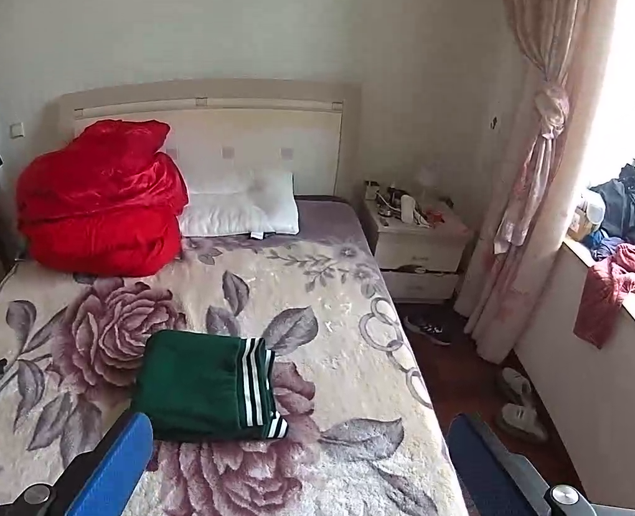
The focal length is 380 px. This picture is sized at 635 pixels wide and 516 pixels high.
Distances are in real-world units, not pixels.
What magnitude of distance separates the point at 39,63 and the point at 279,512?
229.9cm

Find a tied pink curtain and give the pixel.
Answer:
(545, 133)

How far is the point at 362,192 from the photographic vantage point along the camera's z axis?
2.173 m

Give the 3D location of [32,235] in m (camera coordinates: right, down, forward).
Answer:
(-1.149, -0.130, 1.244)

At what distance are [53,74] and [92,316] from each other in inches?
55.39

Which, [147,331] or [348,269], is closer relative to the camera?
[147,331]

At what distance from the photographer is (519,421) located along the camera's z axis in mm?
1413

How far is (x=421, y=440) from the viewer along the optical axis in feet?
2.937

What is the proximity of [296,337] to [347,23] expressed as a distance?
1.569 m

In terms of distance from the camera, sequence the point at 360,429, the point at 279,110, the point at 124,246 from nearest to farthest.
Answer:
the point at 360,429, the point at 124,246, the point at 279,110

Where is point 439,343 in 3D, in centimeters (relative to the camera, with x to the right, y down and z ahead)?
(63.4, 43.2, 188.4)

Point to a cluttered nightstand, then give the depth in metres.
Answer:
(418, 239), 1.975 metres

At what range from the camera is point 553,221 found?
1484 mm

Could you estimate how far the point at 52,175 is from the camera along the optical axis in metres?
1.317

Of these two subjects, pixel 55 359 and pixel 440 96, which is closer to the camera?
pixel 55 359

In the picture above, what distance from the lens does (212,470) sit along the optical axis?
2.504 ft

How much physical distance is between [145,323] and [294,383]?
1.812 ft

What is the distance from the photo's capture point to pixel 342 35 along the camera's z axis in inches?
68.32

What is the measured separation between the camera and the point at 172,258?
152.8cm
